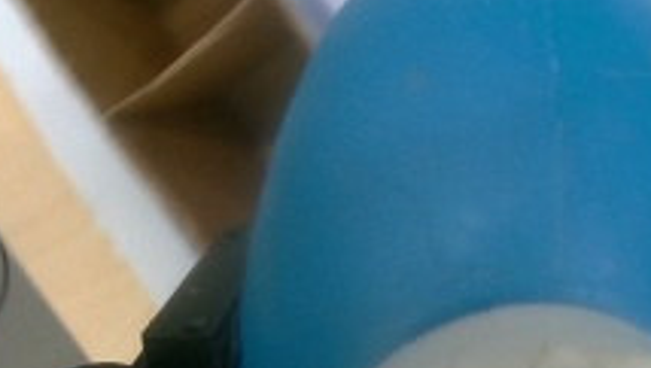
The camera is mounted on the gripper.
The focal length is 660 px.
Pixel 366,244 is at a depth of 6.9 centimetres.
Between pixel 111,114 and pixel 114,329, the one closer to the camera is pixel 111,114.
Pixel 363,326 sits 6.8 centimetres from the camera.
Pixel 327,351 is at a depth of 7.0 centimetres.
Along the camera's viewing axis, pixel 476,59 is 7.2 centimetres out.
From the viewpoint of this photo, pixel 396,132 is 7.1 centimetres away.
